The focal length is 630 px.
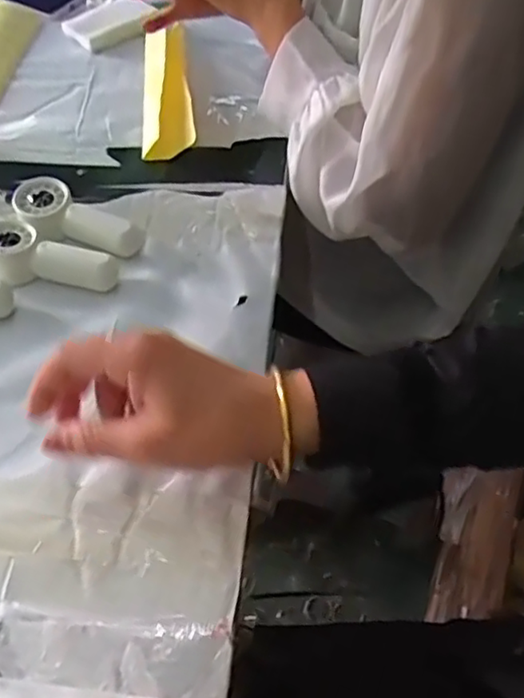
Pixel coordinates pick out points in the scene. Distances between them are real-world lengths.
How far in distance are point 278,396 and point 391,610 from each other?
0.863 meters

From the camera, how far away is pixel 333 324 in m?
0.733

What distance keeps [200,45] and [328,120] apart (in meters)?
0.297

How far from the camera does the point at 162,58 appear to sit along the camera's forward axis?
68.9 cm

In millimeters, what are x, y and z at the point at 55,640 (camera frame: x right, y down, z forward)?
(-113, 159, 332)

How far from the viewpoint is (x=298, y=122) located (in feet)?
1.846

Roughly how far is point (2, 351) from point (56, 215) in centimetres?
13.0

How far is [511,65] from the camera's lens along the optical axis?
1.576 feet

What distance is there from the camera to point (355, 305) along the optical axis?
0.693m

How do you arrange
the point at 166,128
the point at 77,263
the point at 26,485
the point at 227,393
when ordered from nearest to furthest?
the point at 227,393, the point at 26,485, the point at 77,263, the point at 166,128

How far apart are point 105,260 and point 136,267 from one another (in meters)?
0.037

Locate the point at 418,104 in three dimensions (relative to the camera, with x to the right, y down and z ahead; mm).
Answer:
(117, -184, 489)

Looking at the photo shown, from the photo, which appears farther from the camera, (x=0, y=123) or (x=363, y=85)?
(x=0, y=123)

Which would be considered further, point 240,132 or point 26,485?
point 240,132

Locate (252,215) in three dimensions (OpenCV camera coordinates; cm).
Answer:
(-0.9, -12.0, 57.5)

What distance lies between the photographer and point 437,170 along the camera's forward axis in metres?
0.531

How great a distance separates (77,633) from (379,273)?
0.455 meters

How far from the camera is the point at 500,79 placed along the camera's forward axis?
48.8 cm

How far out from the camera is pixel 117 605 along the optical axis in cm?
34.7

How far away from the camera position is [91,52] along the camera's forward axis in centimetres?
74.8

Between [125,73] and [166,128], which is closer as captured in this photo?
[166,128]

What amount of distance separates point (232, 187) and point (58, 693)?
442mm

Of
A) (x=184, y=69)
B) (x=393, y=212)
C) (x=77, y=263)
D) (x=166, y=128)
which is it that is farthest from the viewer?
(x=184, y=69)
